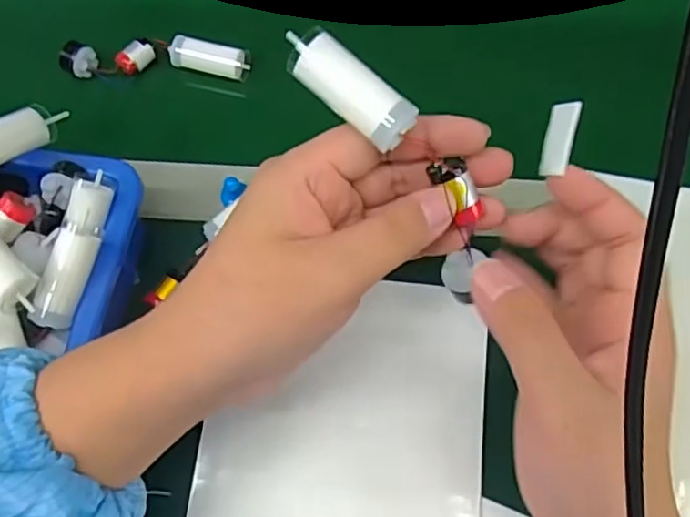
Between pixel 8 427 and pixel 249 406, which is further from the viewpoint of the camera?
pixel 249 406

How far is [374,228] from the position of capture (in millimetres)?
245

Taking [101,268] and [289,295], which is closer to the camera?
[289,295]

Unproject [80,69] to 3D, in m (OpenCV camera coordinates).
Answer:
(-0.184, -0.131, 0.446)

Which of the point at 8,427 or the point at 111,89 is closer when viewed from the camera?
the point at 8,427

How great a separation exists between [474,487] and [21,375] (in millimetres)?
225

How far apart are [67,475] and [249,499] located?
13.3 centimetres

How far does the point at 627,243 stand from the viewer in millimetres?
258

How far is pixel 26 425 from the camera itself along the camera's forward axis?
227 millimetres

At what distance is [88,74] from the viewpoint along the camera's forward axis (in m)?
0.451

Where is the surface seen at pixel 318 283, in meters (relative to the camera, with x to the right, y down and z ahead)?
(-0.010, 0.009, 0.233)

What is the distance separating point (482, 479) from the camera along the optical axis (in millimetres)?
339

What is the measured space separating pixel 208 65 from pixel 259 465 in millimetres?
278

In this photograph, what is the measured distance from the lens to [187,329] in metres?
0.239

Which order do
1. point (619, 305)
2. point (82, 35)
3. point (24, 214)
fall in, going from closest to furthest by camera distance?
1. point (619, 305)
2. point (24, 214)
3. point (82, 35)

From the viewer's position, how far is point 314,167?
25.2 cm

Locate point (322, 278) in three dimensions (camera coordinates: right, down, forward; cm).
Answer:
(-0.8, 0.7, 23.3)

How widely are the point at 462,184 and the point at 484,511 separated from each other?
18.0 centimetres

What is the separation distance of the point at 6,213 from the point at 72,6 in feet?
1.344

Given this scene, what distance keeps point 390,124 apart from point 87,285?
0.177 meters

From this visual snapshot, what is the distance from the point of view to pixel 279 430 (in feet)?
1.147

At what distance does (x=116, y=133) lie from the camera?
473mm

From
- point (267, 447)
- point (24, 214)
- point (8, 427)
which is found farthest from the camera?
point (267, 447)
